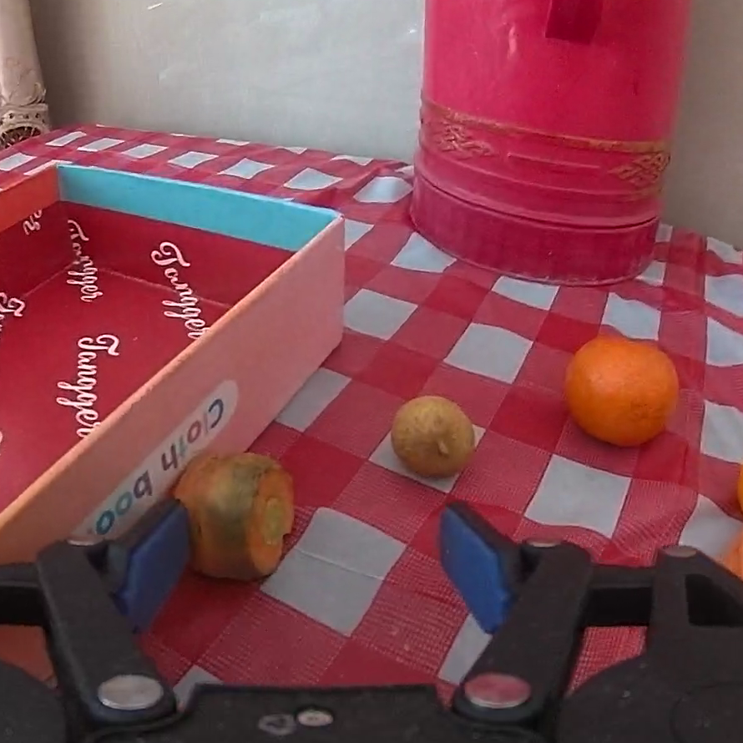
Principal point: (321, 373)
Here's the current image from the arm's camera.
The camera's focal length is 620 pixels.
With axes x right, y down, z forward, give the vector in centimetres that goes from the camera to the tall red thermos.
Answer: (10.2, -14.2, 23.4)
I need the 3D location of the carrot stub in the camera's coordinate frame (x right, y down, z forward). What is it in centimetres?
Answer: (-1.9, 3.4, 15.3)
